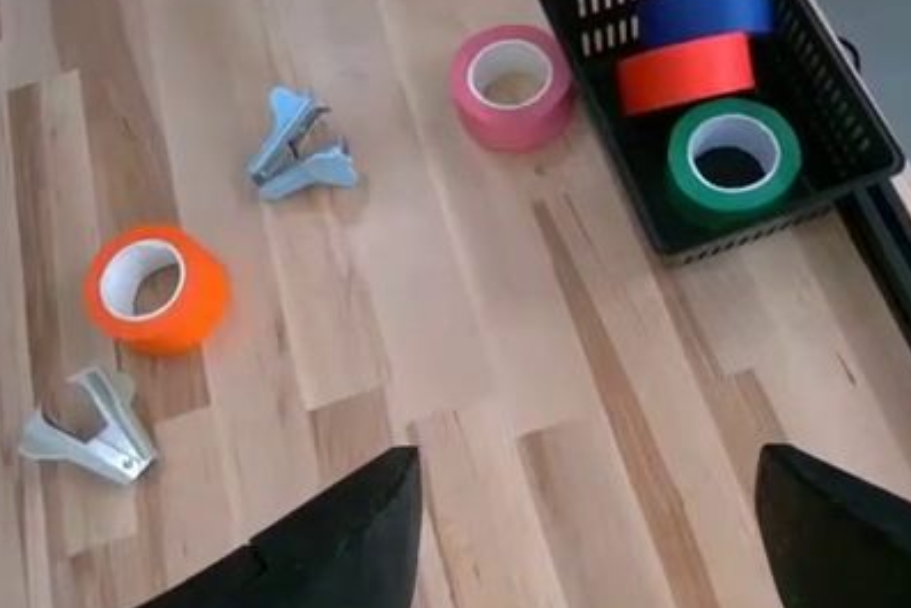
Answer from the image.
**Question:** After a quarter turn to the right, which edge would the black basket at <808, 86> be closer to, the bottom or top?
**Answer:** Bottom

**Question:** When handing tools across in bottom-to-top image order, which of the pink tape roll at <512, 49> or the orange tape roll at <166, 331> passes over first?
**Answer:** The orange tape roll

**Question:** Suppose the orange tape roll at <166, 331> and a cup placed at the exact middle of the image trade positions. Which way does the orange tape roll at <166, 331> travel, left or right?
**Answer:** Right

**Question:** If paint floods the photo upward from the bottom, does the orange tape roll at <166, 331> stay clear of it longer than the pink tape roll at <512, 49>?
**Answer:** No

**Question:** If the orange tape roll at <166, 331> were pushed a little toward the left edge of the frame, would it get farther from the centre?
**Answer:** Yes

**Question:** If an object sitting exactly at the photo's centre swapped places with the black basket at <808, 86>, which way would that object move, right or left?
**Answer:** Right

